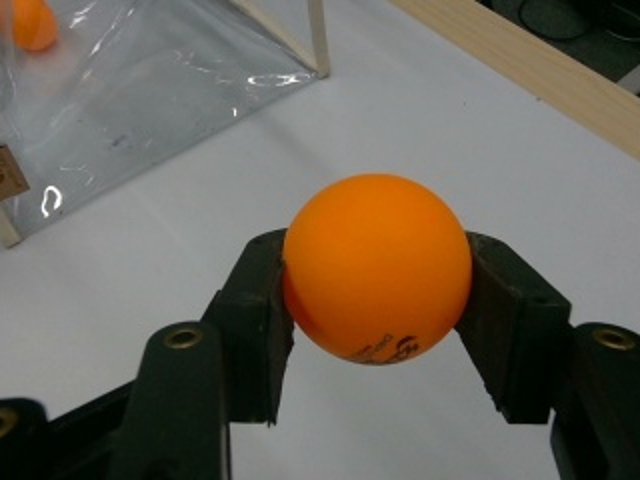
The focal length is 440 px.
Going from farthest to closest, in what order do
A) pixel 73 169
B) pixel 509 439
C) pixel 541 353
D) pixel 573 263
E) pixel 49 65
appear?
pixel 49 65, pixel 73 169, pixel 573 263, pixel 509 439, pixel 541 353

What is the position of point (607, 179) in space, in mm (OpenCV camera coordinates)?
(197, -42, 289)

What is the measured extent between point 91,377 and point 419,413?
0.550 ft

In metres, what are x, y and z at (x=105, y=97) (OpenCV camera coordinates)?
(-0.159, -0.106, 0.326)

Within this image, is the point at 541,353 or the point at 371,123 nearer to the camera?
the point at 541,353

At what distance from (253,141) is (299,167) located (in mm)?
40

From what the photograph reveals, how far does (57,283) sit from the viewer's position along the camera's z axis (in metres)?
0.25

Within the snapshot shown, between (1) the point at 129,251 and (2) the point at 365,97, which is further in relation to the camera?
(2) the point at 365,97

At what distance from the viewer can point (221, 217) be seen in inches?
10.80

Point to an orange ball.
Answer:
(377,269)

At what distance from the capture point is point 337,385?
0.733ft

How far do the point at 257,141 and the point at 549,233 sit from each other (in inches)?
7.99

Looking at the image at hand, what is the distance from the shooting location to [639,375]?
57 mm

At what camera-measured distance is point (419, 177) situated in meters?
0.29

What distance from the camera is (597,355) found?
0.06 m

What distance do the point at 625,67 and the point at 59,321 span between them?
64.43 inches

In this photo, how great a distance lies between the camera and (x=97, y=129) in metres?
0.31

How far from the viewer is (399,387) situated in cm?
22.2
